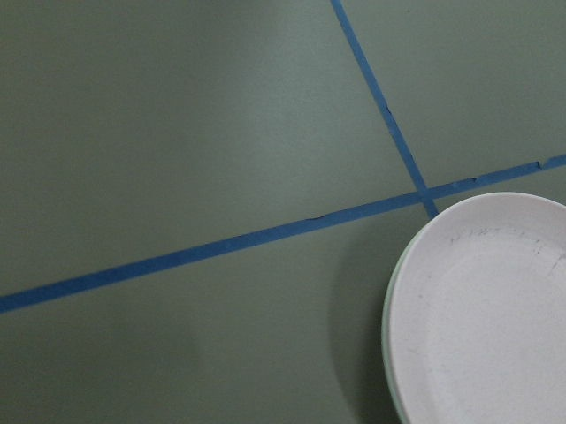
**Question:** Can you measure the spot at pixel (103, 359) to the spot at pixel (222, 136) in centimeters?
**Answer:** It comes to 18.1 cm.

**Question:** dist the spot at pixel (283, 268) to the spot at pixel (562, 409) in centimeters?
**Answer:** About 22.3 cm apart.

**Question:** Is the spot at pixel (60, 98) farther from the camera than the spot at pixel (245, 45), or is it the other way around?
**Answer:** My answer is the spot at pixel (245, 45).

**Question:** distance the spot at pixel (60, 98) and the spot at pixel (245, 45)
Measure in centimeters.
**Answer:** Around 15.8 cm, point to point.

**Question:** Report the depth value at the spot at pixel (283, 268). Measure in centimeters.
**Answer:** The camera is 29.7 cm from the spot at pixel (283, 268).

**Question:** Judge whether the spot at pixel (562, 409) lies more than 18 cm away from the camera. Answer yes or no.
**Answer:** Yes

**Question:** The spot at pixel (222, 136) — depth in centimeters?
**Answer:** 32.8 cm, roughly.

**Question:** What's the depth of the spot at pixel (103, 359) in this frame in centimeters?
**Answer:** Roughly 25.7 cm.

